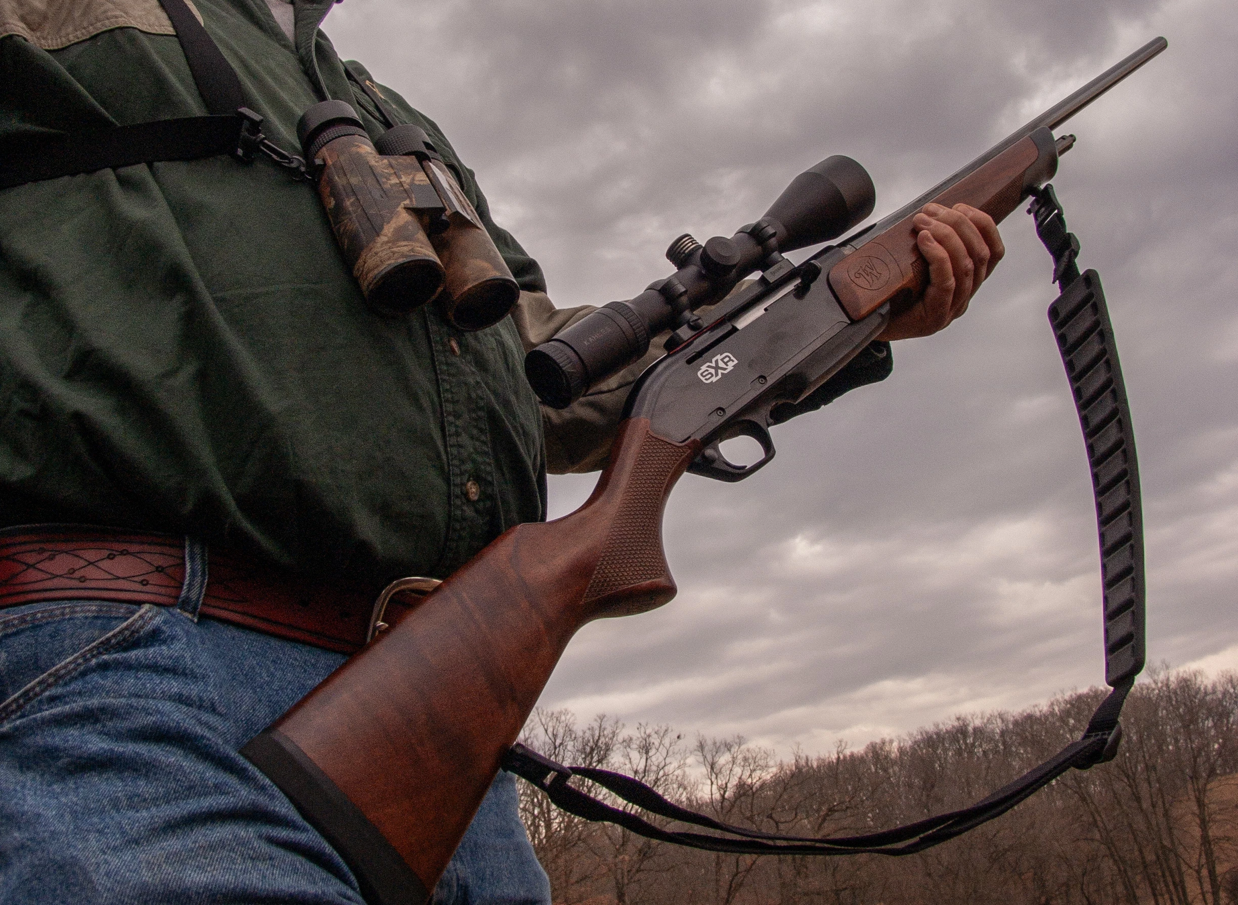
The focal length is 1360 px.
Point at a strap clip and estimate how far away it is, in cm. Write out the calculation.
Pixel: (1055, 234)
Opposite edges: (1040, 188), (1071, 282)
Apparent size = √((1071 - 1040)² + (282 - 188)²) = 99 px
Real size ≈ 8.5 cm
Distance = focal length × real size / apparent size = 1360 × 8.5 / 99 = 116.8 cm
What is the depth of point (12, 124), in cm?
72.0
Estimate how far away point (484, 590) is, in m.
0.73
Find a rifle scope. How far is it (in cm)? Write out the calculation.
Pixel: (701, 281)
Opposite edges: (535, 388), (867, 172)
Apparent size = √((867 - 535)² + (388 - 172)²) = 396 px
Real size ≈ 29.6 cm
Distance = focal length × real size / apparent size = 1360 × 29.6 / 396 = 101.7 cm
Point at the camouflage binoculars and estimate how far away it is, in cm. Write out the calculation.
Pixel: (404, 219)
Opposite edges: (310, 108), (493, 323)
Apparent size = √((493 - 310)² + (323 - 108)²) = 282 px
Real size ≈ 16.4 cm
Distance = focal length × real size / apparent size = 1360 × 16.4 / 282 = 79.1 cm
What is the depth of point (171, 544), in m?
0.67
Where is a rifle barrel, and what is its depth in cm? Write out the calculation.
Pixel: (1028, 129)
Opposite edges: (839, 243), (1166, 42)
Apparent size = √((1166 - 839)² + (243 - 42)²) = 384 px
Real size ≈ 35.9 cm
Distance = focal length × real size / apparent size = 1360 × 35.9 / 384 = 127.1 cm
